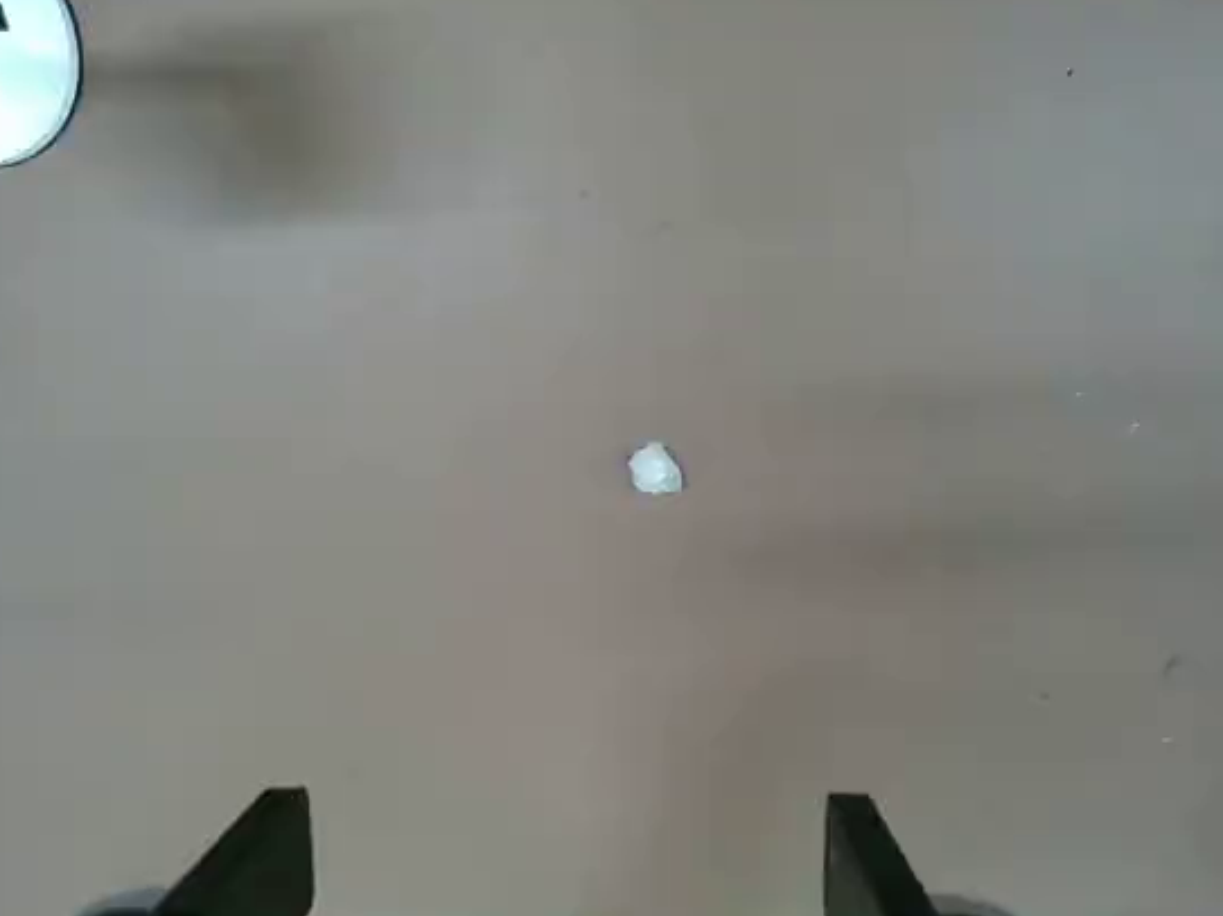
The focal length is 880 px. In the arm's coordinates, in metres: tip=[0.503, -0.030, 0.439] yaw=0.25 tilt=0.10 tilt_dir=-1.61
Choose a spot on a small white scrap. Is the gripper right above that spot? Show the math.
Small white scrap: pixel (653, 465)
Going straight down, the gripper lands at: (637, 451)
Offset right in the image ≈ 0.010 m
Offset up in the image ≈ -0.009 m
Image right, in the arm's axes = (cos(yaw), sin(yaw)) = (cos(0.25), sin(0.25)) = (0.969, 0.247)
Image up, in the arm's axes = (-sin(yaw), cos(yaw)) = (-0.247, 0.969)
Move = offset right · image right + offset up · image up = 0.010 · (0.969, 0.247) + (-0.009) · (-0.247, 0.969) = (0.012, -0.006) m
New position = tip + move = (0.503, -0.030) + (0.012, -0.006) = (0.515, -0.036) m
Length of the move = √(0.012² + (-0.006)²) = 0.013 m
Lined up (within 0.02 m)? 0.013 < 0.02, so yes
